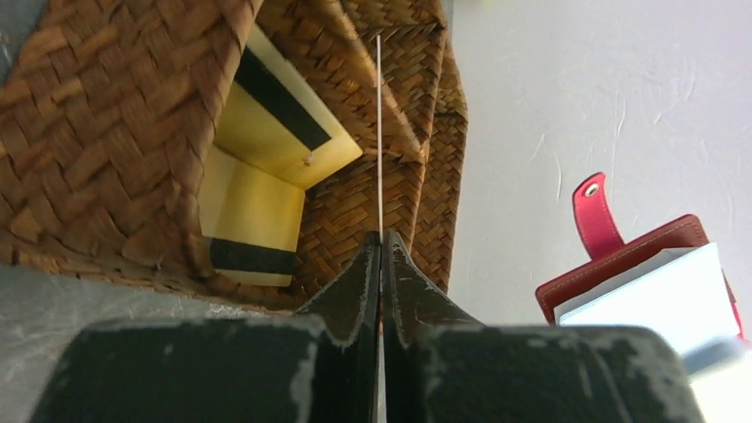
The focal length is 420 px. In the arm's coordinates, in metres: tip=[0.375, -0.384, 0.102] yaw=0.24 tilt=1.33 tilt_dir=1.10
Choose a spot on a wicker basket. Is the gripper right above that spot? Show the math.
Wicker basket: pixel (86, 161)
Spot straight below the gripper: (211, 232)
Offset right in the image ~ -0.073 m
Offset up in the image ~ 0.028 m
Image right, in the arm's axes = (cos(yaw), sin(yaw)) = (cos(0.24), sin(0.24)) = (0.971, 0.238)
Image up, in the arm's axes = (-sin(yaw), cos(yaw)) = (-0.238, 0.971)
Move = offset right * image right + offset up * image up = -0.073 * (0.971, 0.238) + 0.028 * (-0.238, 0.971) = (-0.078, 0.010) m
Goal = tip + move = (0.375, -0.384) + (-0.078, 0.010) = (0.297, -0.374) m
Distance to move = sqrt((-0.078)**2 + 0.010**2) = 0.079 m
Lined up (within 0.02 m)? 0.079 >= 0.02, so no
